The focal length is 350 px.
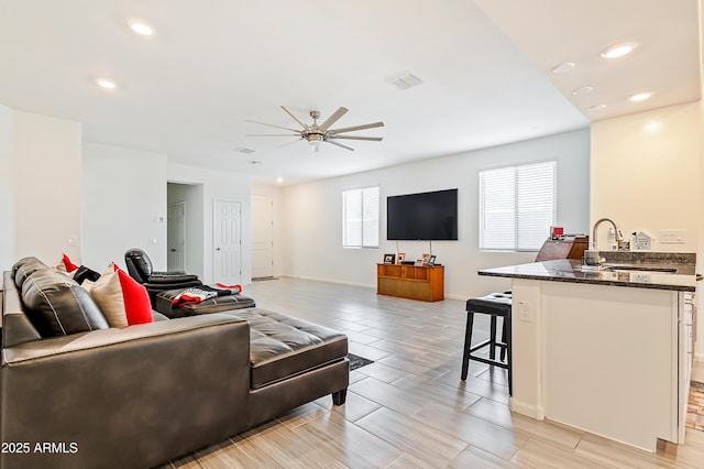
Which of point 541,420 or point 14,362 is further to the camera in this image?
point 541,420

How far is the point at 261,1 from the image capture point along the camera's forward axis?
2.25 metres

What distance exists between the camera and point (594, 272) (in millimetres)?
2332

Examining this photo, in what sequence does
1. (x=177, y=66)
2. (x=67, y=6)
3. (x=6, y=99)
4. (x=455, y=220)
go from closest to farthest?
(x=67, y=6)
(x=177, y=66)
(x=6, y=99)
(x=455, y=220)

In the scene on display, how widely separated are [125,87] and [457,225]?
5.26 meters

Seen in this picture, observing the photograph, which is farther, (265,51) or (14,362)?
(265,51)

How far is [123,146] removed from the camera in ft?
19.6

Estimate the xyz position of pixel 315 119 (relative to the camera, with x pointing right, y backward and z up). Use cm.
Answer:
(-44, -417, 138)

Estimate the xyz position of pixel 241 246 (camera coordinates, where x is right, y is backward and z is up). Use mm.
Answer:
(-2650, -8344, -277)

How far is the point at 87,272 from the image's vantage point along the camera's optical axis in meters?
3.30

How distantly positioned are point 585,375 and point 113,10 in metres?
3.78

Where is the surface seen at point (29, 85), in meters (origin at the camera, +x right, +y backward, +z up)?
(-3.28, -3.54, 1.52)

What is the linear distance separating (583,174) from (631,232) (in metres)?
1.80

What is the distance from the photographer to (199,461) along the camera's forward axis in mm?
1767

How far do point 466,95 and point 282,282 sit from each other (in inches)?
258

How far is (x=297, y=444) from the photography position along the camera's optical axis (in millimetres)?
1915

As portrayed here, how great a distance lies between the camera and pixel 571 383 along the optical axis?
81.8 inches

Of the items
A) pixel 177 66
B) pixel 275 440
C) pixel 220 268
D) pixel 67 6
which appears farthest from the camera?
pixel 220 268

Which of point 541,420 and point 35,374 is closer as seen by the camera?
point 35,374

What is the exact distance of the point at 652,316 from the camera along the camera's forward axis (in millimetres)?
1827

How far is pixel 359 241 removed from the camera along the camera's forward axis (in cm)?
831

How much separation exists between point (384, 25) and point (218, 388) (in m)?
2.54

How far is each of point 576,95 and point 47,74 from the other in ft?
15.7
